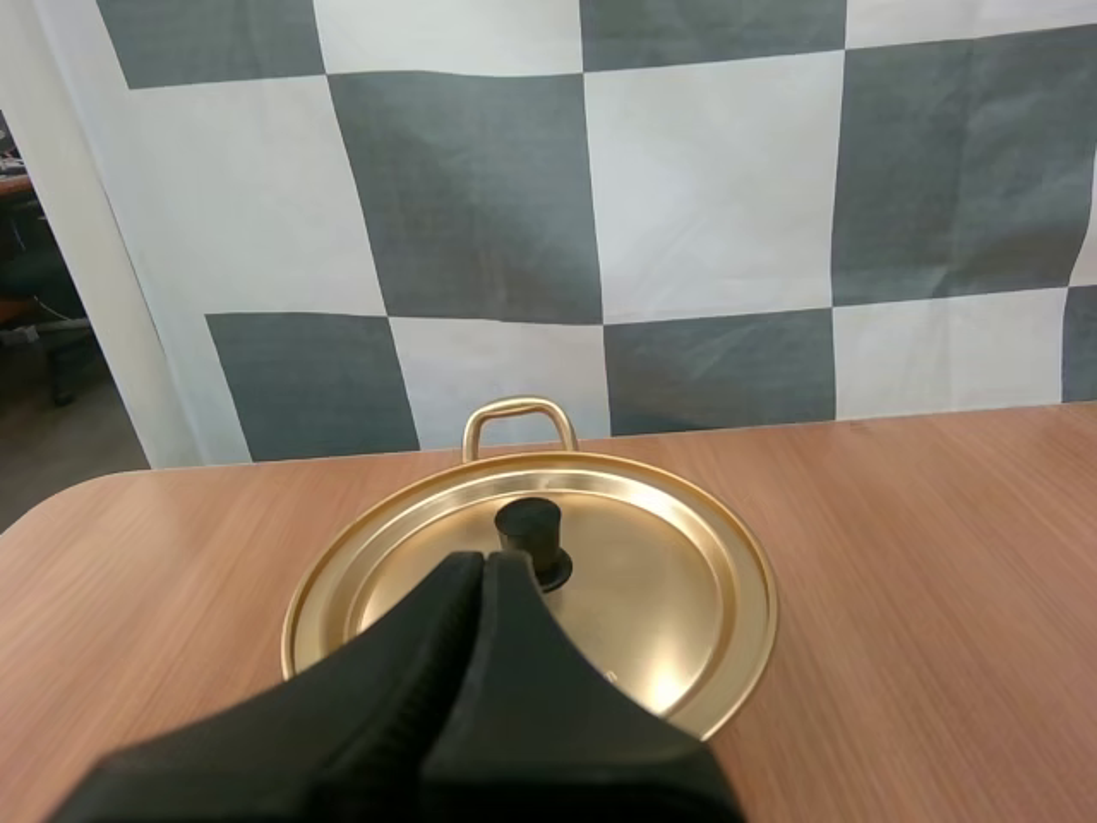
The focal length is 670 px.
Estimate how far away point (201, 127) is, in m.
0.44
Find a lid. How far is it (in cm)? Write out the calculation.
Position in the image: (660, 590)
Endpoints: (349, 528), (776, 590)
Apparent size = √((776 - 349)² + (590 - 528)²) = 431 px
Physical size ≈ 16.9 cm
Distance = focal length × physical size / apparent size = 670 × 16.9 / 431 = 26.3 cm
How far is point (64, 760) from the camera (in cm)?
27.2
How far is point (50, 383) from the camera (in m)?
2.56
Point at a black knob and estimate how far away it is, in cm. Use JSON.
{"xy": [527, 523], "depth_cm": 23.2}
